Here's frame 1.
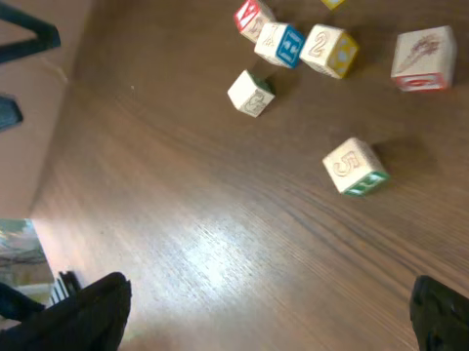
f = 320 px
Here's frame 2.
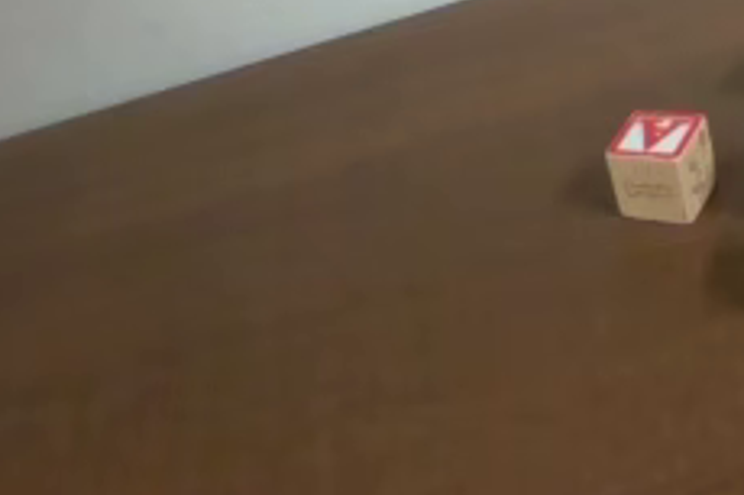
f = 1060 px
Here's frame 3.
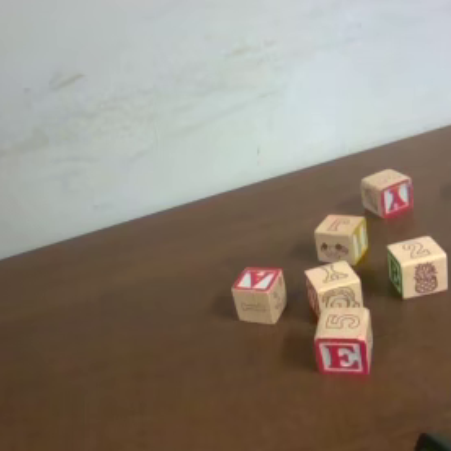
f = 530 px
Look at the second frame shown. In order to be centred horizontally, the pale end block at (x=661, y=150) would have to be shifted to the left.
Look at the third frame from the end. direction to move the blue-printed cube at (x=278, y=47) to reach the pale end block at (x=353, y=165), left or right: right
